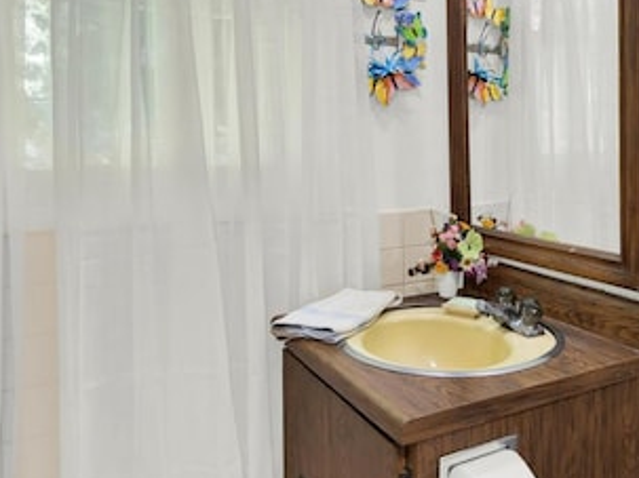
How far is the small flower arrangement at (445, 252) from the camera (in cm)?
159.9
